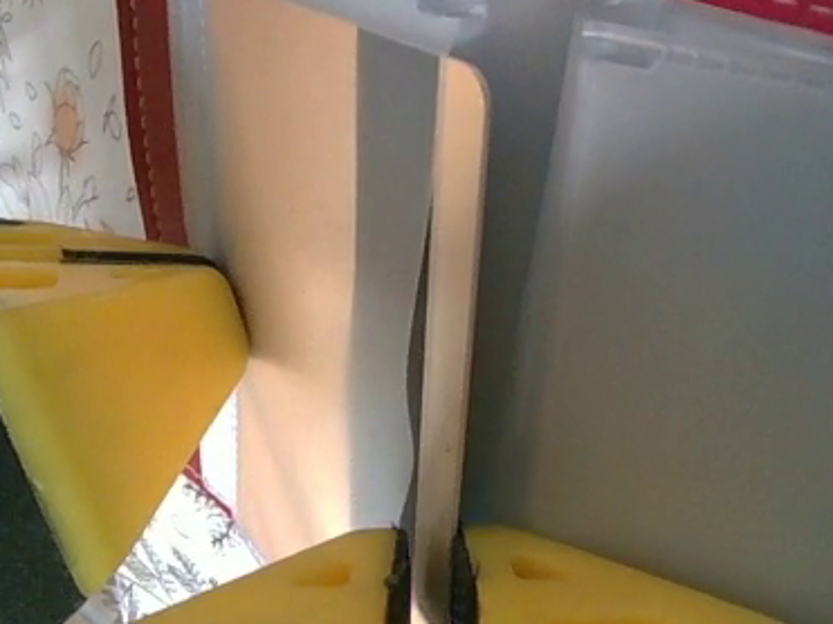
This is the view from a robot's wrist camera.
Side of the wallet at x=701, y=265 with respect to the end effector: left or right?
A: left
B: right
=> B
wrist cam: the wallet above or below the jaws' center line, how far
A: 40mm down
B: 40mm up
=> B
